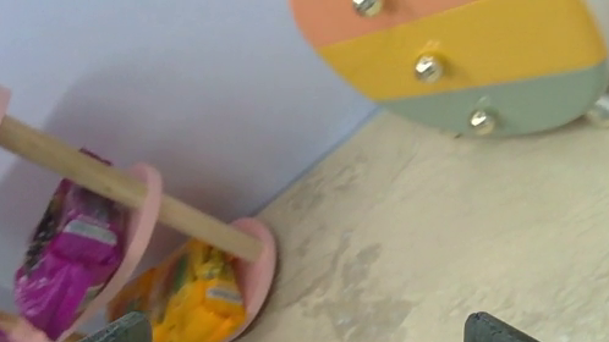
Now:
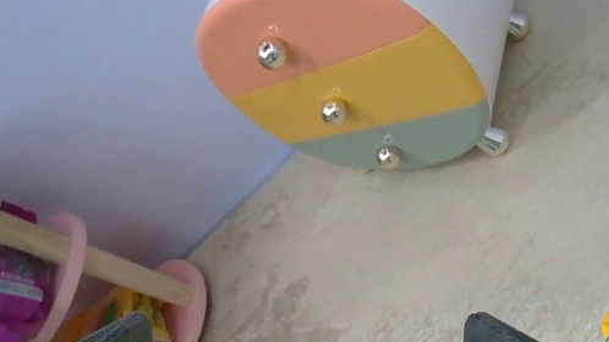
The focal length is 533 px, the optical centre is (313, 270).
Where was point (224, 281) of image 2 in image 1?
[294, 241]
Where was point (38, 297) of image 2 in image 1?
[112, 241]
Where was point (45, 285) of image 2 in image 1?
[119, 230]
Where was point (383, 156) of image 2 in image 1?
[476, 121]
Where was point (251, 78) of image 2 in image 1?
[342, 27]
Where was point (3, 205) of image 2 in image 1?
[82, 151]
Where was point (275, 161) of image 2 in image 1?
[356, 121]
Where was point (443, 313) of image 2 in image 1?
[527, 294]
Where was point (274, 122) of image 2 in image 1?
[361, 77]
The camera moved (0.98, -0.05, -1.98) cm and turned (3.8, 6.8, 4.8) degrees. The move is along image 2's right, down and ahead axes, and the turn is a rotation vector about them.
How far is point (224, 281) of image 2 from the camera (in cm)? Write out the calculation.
Match in image 1: (294, 241)
Lens distortion: small
Corrected for the turn = (294, 241) rotated by (-3.8, -6.8, -4.8) degrees = (229, 281)
Shift in x = 229 - 224 = 5 px, too small to triangulate
Depth by eye ≈ 69.6 cm
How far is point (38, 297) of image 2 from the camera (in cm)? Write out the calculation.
Match in image 1: (112, 241)
Lens distortion: small
Corrected for the turn = (112, 241) rotated by (-3.8, -6.8, -4.8) degrees = (36, 296)
Shift in x = 36 - 38 = -2 px, too small to triangulate
Depth by eye ≈ 52.5 cm
